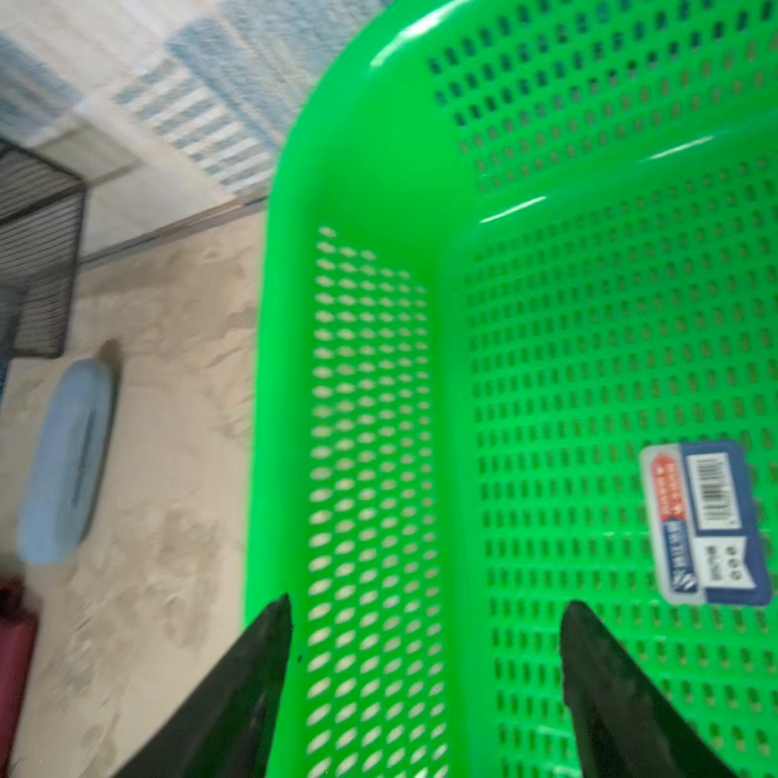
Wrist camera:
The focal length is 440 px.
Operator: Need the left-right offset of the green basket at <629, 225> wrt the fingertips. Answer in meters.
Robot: Right by 0.098 meters.
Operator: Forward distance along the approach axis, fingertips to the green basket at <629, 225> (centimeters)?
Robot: About 15.2 centimeters.
